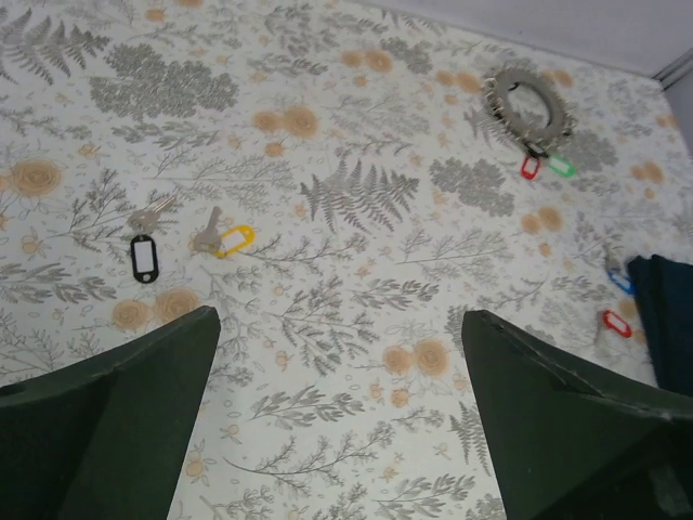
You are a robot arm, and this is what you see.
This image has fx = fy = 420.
* **depth order the point at (422, 369) vs the point at (107, 414) - farther:** The point at (422, 369).
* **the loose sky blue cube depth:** Loose sky blue cube not found.
* **estimated depth of the point at (210, 259):** 41.3 centimeters.
* **the yellow-tagged key depth from viewpoint:** 42.5 centimeters.
* **further back: the point at (164, 389) or the black-tagged key:** The black-tagged key.
